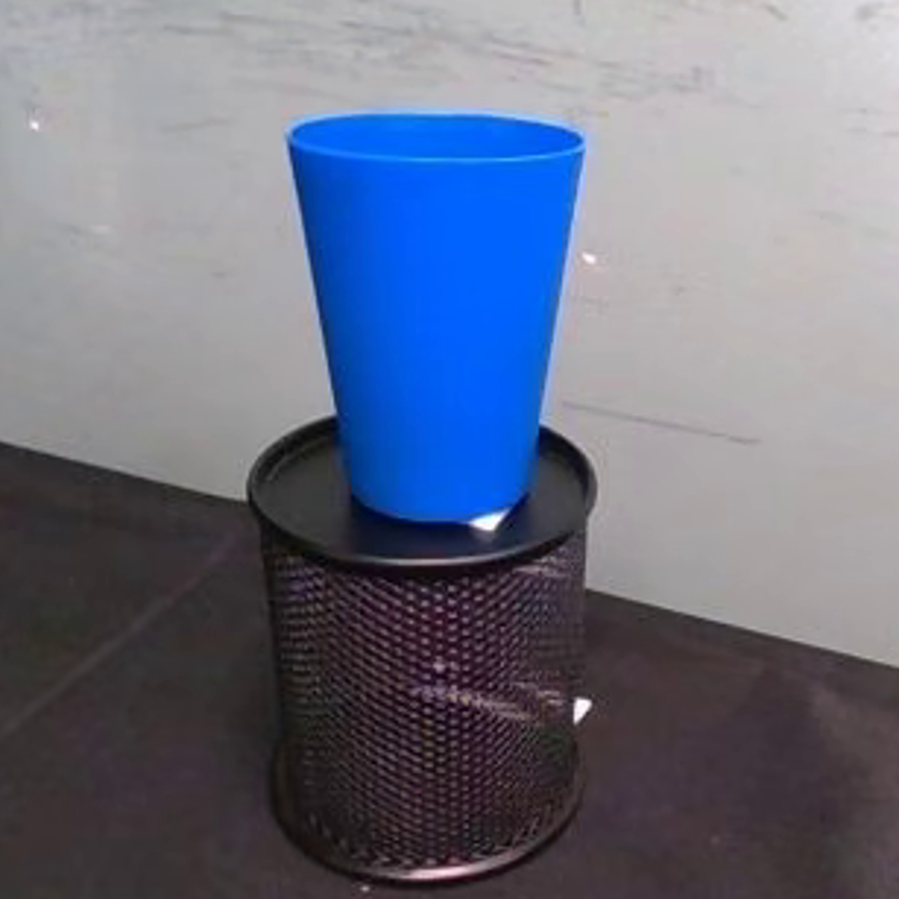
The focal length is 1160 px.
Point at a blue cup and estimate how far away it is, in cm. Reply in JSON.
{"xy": [437, 212], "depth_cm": 22.0}
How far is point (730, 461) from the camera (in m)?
0.663
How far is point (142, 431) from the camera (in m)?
0.853
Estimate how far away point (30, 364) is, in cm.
86.9
